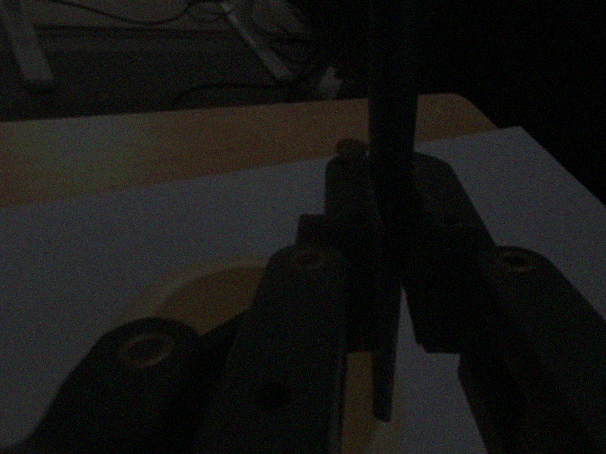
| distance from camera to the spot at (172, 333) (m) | 0.067 |
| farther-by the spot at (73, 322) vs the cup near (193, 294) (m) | 0.081 |
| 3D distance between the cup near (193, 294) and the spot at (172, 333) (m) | 0.097 |
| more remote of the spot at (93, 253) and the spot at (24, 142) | spot at (24, 142) |
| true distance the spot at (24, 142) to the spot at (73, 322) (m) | 0.162 |
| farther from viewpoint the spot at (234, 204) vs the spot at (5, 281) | spot at (234, 204) |
